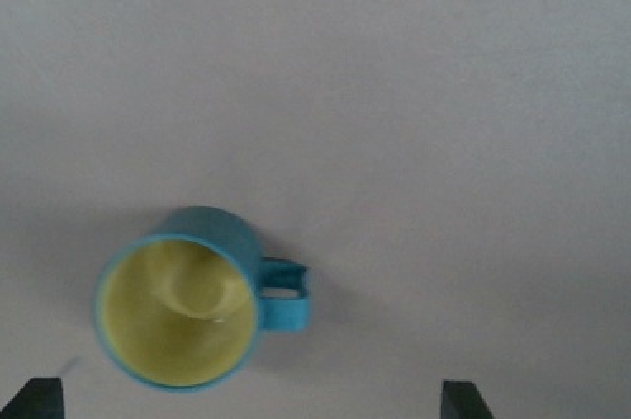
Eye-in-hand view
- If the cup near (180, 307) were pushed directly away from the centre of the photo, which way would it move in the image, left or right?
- left
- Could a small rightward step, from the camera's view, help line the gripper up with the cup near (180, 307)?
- no
